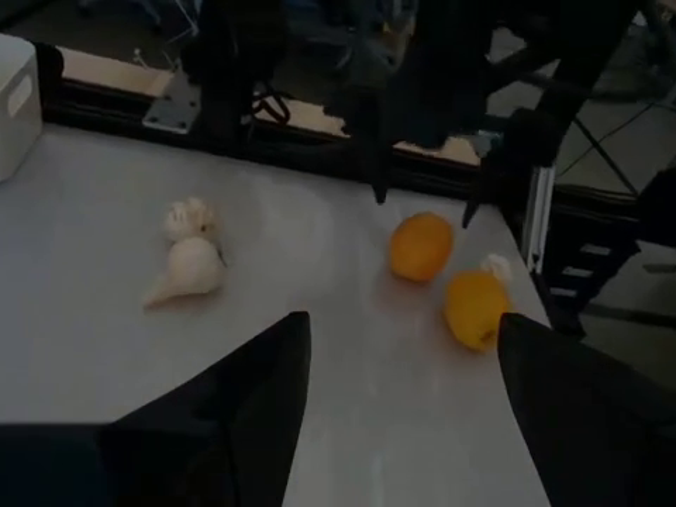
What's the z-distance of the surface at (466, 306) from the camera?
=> 37 cm.
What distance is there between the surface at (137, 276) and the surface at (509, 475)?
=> 33 cm.
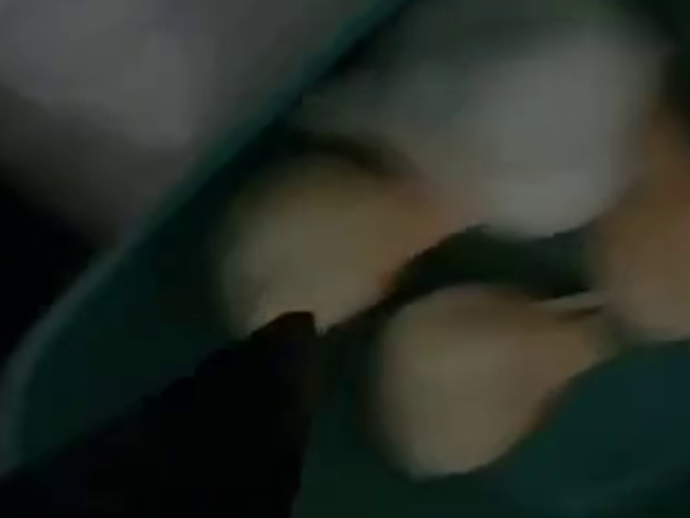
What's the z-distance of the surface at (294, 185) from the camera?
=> 15 cm.
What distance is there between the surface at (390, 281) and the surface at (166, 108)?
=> 7 cm.
